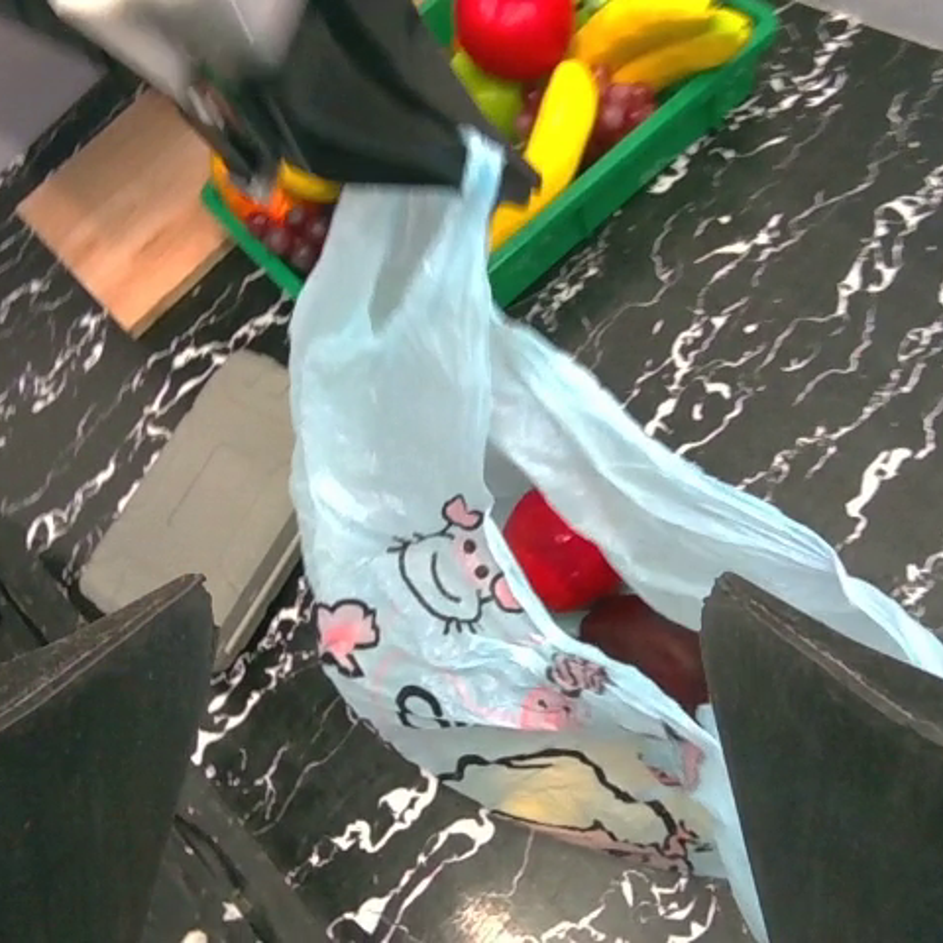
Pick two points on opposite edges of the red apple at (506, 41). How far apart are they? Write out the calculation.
Physical size ≈ 7.5 cm
Edges: (456, 41), (570, 41)
Size in pixels = 570 − 456 = 114 px
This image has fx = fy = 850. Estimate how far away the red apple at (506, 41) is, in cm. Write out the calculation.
Distance = focal length × physical size / size in pixels = 850 × 7.5 / 114 = 55.9 cm
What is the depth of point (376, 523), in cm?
39.0
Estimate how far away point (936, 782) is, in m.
0.074
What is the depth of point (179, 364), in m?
0.672
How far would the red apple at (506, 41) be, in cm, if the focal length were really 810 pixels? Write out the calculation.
Distance = focal length × physical size / size in pixels = 810 × 7.5 / 114 = 53.3 cm
